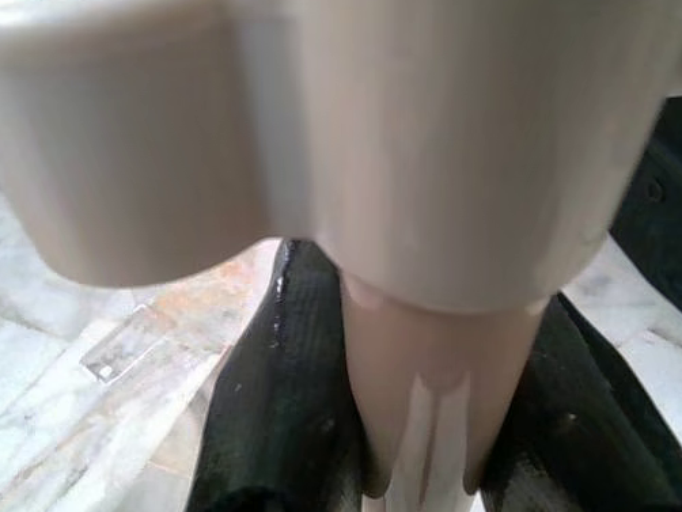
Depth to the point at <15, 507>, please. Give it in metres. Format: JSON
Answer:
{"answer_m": 0.838}
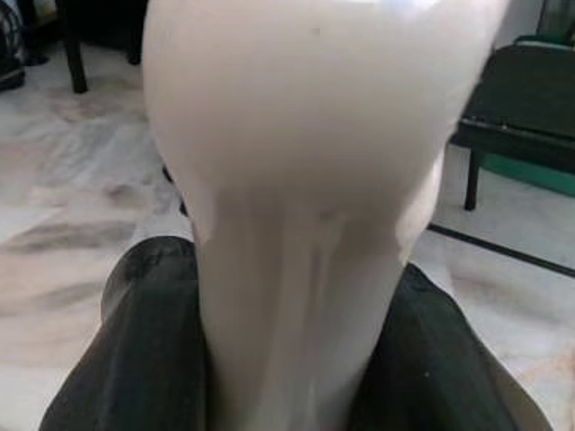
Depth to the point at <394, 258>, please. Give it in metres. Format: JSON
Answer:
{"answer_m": 0.064}
